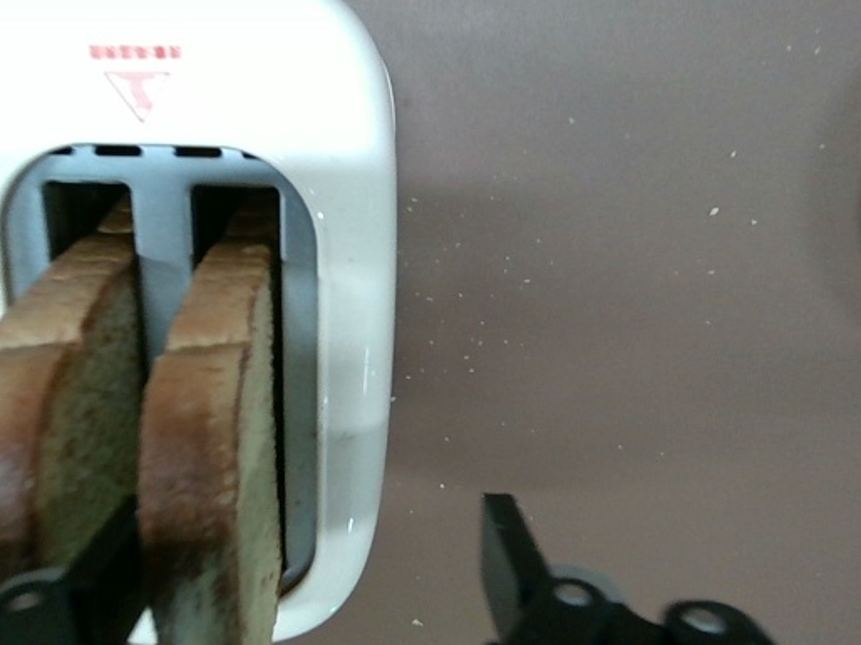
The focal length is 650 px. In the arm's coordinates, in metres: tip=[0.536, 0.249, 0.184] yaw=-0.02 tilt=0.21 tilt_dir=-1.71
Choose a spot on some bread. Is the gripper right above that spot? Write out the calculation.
Bread: at (34, 464)
Spot straight below the gripper: (329, 451)
Error right in the picture ≈ -0.053 m
Error up in the picture ≈ 0.035 m
Picture right, in the arm's axes = (cos(yaw), sin(yaw)) = (cos(-0.02), sin(-0.02)) = (1.000, -0.020)
Picture up, in the arm's axes = (-sin(yaw), cos(yaw)) = (0.020, 1.000)
Move = error right × picture right + error up × picture up = -0.053 × (1.000, -0.020) + 0.035 × (0.020, 1.000) = (-0.052, 0.036) m
Target = tip + move = (0.536, 0.249) + (-0.052, 0.036) = (0.484, 0.285) m
Distance to move = √((-0.052)² + 0.036²) = 0.063 m
Lined up (within 0.02 m)? 0.063 ≥ 0.02, so no
